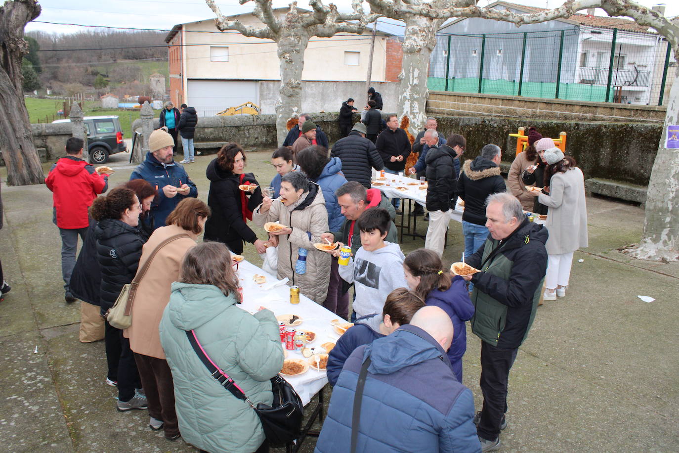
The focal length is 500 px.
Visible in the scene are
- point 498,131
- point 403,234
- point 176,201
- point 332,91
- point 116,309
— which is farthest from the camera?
point 332,91

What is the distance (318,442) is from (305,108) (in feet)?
105

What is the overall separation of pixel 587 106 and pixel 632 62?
1.64 metres

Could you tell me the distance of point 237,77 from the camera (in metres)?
37.2

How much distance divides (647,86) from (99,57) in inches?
2708

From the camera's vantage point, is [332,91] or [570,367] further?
[332,91]

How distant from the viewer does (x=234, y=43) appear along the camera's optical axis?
3634 cm

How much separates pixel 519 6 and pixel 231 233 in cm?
2665

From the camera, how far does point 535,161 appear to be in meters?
6.87

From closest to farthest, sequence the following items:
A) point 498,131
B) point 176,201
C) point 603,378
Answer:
1. point 603,378
2. point 176,201
3. point 498,131

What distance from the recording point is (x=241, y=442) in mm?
2600

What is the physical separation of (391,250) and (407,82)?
10.2 m

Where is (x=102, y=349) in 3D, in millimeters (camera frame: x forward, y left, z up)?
(4762, 2270, -1174)

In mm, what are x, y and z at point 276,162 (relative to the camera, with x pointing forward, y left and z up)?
(5289, 669, 674)

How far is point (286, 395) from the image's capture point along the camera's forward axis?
2.80 m

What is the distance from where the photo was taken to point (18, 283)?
244 inches

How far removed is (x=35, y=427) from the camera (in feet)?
12.1

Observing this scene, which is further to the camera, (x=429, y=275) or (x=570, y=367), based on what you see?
(x=570, y=367)

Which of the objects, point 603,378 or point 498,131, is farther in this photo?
point 498,131

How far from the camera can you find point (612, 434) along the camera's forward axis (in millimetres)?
3664

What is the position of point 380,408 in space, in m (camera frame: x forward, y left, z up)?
(1.88, -0.16, -0.69)

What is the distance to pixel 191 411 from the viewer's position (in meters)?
2.62

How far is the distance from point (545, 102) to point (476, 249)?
29.7 feet
